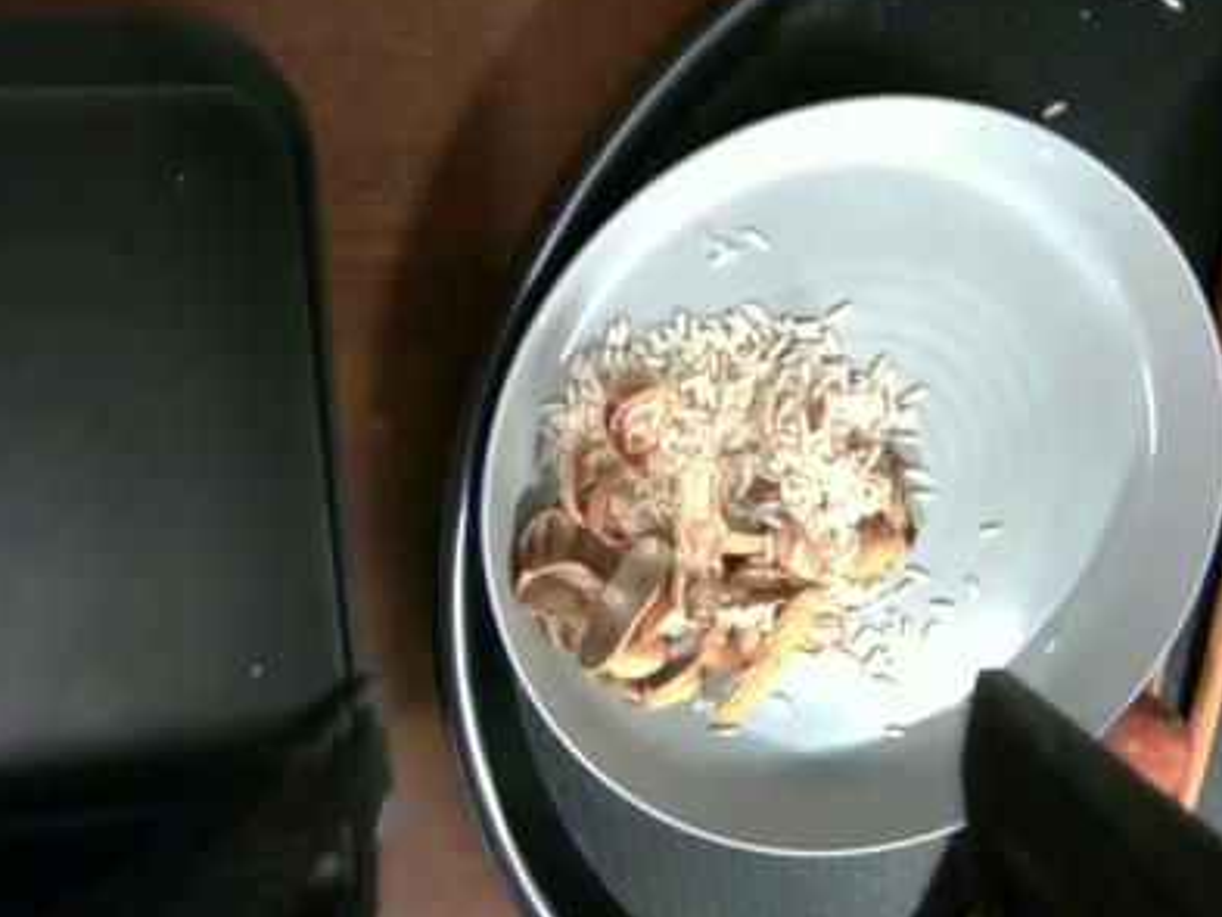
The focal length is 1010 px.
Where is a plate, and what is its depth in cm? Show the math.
Pixel: (918, 209)
Opposite edges: (526, 691), (1179, 251)
Size in pixels = √((1179 - 526)² + (691 - 251)²) = 787 px
Physical size ≈ 18.5 cm
Depth = focal length × physical size / size in pixels = 1010 × 18.5 / 787 = 23.7 cm
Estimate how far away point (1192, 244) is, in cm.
26.5
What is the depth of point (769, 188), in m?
0.232
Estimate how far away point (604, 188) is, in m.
0.218
